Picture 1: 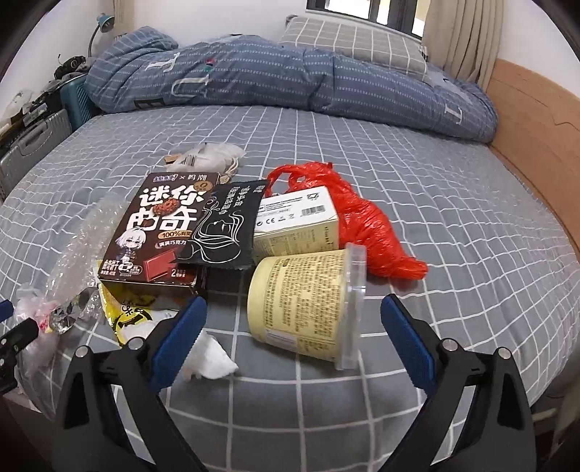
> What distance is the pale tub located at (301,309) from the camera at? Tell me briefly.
Roughly 11.9 centimetres.
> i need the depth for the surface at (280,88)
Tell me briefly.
Looks like 57.3 centimetres.
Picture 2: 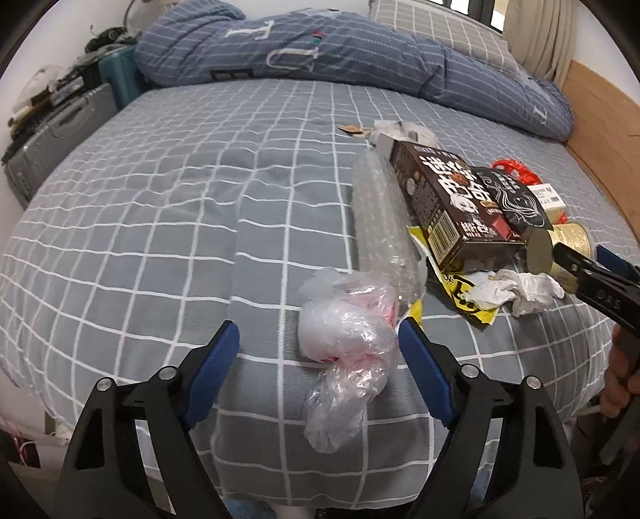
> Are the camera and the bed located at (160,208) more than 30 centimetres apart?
no
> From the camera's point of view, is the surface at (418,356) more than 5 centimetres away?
yes
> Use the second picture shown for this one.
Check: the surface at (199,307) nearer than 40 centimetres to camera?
yes
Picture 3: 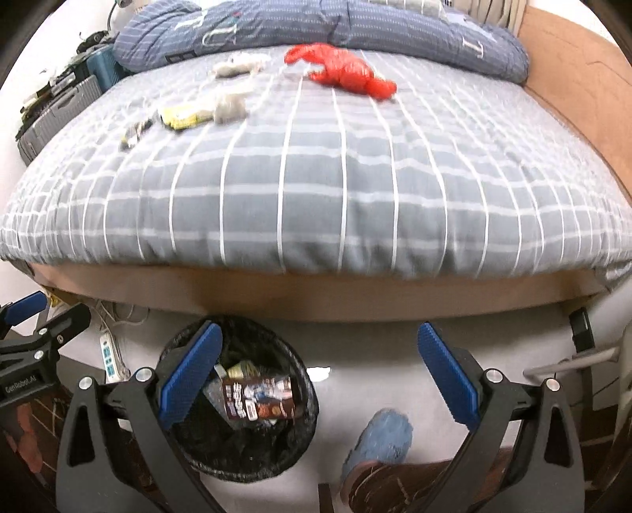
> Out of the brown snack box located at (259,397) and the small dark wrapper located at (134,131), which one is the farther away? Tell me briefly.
Probably the brown snack box.
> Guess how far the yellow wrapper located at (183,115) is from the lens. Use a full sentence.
The camera is 23.1 centimetres from the yellow wrapper located at (183,115).
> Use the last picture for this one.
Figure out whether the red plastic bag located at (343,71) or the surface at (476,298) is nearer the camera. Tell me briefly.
The red plastic bag located at (343,71), I think.
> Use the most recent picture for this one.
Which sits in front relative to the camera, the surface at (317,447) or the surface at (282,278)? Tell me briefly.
The nearer one is the surface at (282,278).
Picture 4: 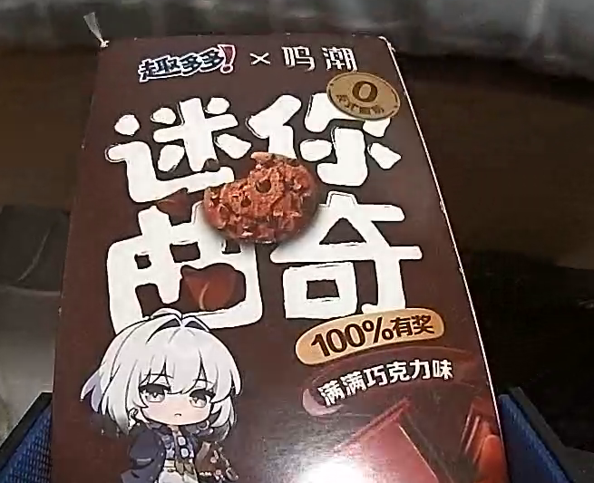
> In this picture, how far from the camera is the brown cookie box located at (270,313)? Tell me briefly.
11.4 centimetres, roughly.
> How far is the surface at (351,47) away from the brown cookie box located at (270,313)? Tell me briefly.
It's about 9.1 centimetres.
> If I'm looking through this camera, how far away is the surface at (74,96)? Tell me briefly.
It's 27.5 centimetres away.
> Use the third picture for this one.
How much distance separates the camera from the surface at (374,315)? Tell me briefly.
Looks like 36.6 centimetres.
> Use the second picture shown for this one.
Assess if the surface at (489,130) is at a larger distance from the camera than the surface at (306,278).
yes
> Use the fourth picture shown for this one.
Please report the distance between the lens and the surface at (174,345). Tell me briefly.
Depth: 10.9 centimetres.
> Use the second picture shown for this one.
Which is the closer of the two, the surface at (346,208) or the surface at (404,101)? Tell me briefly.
The surface at (346,208) is the nearer one.
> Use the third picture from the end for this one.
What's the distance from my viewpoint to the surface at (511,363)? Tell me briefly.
Around 14.2 centimetres.
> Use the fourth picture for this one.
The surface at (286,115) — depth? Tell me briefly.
Estimated at 14.5 centimetres.
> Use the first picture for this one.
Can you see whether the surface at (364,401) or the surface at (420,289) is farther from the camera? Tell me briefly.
That's the surface at (420,289).
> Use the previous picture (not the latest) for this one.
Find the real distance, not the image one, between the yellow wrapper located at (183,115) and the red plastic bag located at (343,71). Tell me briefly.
approx 22.2 centimetres
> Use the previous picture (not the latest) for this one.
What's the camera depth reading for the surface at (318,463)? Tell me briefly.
Approximately 43.9 centimetres.
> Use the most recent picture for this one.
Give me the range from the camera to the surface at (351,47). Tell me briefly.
16.3 centimetres, roughly.
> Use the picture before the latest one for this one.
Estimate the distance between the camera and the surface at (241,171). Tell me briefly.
The depth is 17.8 centimetres.
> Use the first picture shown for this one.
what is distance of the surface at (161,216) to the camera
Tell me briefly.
17.6 centimetres from the camera.
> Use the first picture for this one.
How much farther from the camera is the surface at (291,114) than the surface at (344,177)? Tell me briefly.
By about 25.2 centimetres.
